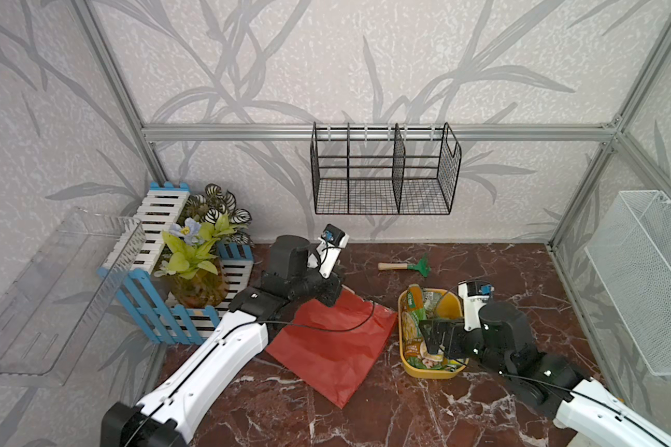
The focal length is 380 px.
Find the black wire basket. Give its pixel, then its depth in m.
(356, 169), 1.062 m
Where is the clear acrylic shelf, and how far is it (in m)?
(31, 336), 0.652 m
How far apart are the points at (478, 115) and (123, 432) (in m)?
0.967
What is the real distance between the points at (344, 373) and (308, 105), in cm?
65.6
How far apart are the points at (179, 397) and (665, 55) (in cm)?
112.0
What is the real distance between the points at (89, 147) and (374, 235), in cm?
78.7
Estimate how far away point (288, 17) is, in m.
0.793
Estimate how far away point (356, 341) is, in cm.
89.2
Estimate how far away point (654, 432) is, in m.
0.463
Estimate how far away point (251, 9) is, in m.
0.779
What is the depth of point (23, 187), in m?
0.650
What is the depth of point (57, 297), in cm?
72.8
